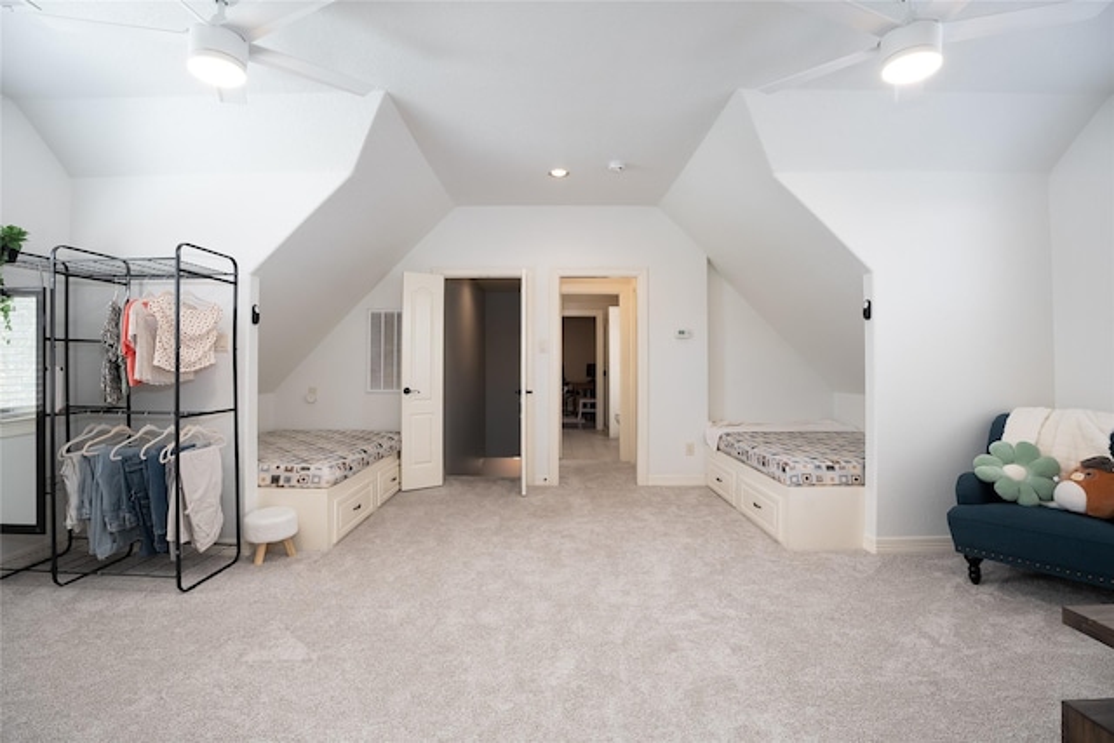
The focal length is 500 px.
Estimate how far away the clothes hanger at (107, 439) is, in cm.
273.3
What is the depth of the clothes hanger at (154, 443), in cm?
258.4
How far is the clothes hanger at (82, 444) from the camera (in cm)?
270.5
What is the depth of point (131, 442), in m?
2.700
